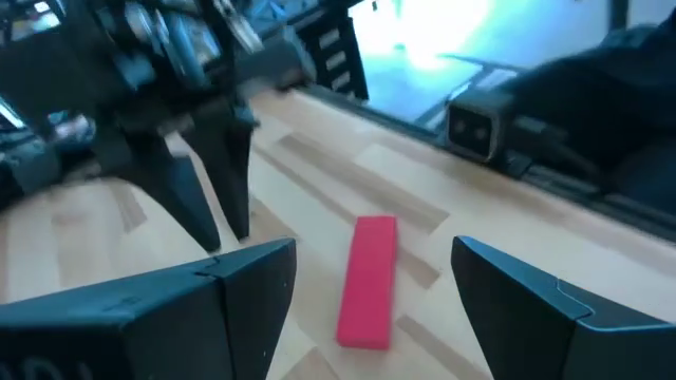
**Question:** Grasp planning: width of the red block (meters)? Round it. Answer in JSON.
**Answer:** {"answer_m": 0.03}

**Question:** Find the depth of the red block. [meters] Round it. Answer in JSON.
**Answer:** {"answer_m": 0.20}

